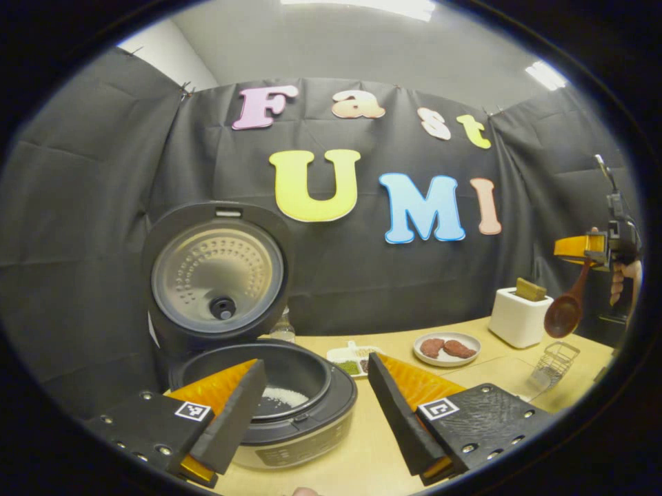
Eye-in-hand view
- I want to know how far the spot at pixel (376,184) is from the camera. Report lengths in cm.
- 84.2 cm
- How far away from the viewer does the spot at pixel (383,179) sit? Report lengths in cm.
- 83.8 cm
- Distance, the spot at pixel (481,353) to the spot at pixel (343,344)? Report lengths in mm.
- 468 mm
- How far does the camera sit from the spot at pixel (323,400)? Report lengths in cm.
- 20.1 cm
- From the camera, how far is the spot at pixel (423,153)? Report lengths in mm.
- 862 mm
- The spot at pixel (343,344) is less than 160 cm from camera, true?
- yep
